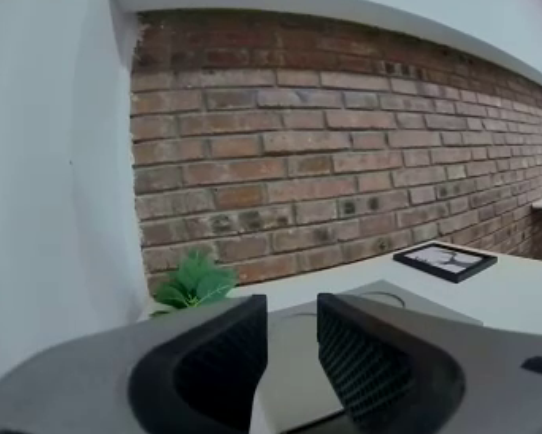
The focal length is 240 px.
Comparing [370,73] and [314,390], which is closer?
[314,390]

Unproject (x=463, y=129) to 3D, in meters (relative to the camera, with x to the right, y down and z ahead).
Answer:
(0.715, -0.306, 0.684)

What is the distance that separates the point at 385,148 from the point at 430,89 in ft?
1.060

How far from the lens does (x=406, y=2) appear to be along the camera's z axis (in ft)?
1.411

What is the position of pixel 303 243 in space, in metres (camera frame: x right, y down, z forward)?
(0.079, 0.065, 0.583)

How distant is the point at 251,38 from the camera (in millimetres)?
513

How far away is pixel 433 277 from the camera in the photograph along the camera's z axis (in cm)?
43.3

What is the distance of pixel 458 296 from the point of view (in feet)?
1.127

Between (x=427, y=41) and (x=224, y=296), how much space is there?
1047 mm

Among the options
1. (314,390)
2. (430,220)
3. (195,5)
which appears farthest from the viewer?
(430,220)

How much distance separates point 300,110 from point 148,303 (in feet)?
1.887

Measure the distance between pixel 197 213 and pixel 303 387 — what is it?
0.417m

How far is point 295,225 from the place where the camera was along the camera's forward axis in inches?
22.70

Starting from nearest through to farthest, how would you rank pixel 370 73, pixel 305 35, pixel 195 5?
pixel 195 5 → pixel 305 35 → pixel 370 73

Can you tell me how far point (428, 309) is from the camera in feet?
0.851

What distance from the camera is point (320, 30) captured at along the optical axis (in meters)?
0.546

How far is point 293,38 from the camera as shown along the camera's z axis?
1.755 feet

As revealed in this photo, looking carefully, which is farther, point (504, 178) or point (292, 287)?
point (504, 178)

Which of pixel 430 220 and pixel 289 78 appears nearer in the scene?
pixel 289 78

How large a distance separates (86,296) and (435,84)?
1081mm

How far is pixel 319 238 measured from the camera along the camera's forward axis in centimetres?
59.1

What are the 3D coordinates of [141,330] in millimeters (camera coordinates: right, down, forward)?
(-44, 40, 76)

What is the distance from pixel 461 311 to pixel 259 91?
61.3 centimetres
